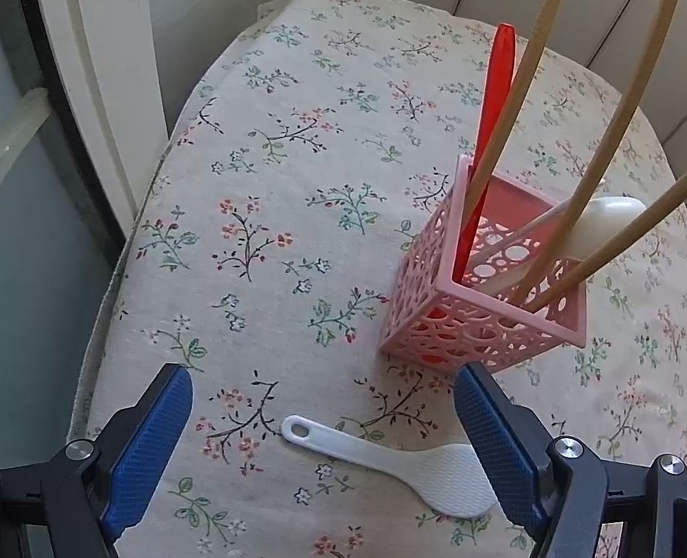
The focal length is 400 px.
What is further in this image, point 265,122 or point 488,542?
point 265,122

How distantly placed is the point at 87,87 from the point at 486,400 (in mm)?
197

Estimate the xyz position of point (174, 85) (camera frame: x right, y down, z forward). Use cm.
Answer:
(-22.4, -25.7, 45.4)

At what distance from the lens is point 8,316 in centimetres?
14.2

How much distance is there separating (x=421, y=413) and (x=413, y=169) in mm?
190

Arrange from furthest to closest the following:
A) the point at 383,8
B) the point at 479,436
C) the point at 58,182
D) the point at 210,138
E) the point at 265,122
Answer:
the point at 383,8, the point at 265,122, the point at 210,138, the point at 58,182, the point at 479,436

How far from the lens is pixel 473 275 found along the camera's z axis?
0.858 feet

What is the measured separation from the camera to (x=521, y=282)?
18.7cm

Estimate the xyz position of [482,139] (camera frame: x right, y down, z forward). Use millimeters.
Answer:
(65, -63, 168)

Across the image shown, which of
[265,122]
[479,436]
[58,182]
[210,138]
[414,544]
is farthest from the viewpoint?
[265,122]

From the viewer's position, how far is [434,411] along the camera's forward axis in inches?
9.02

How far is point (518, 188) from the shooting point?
0.603 ft

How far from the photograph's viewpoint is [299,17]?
1.222 ft

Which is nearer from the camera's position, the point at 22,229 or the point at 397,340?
the point at 22,229

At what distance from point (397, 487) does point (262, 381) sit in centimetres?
9.9

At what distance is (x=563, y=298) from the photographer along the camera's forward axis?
0.173 meters

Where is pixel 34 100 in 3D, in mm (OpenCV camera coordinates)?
(-130, -74, 118)

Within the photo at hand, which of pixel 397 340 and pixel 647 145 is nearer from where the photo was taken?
pixel 397 340

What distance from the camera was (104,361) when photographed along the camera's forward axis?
0.194m

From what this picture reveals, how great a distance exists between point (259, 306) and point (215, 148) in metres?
0.122

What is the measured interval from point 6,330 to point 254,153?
20.8 centimetres

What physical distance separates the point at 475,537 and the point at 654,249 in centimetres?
35.8

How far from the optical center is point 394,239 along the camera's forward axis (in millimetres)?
274
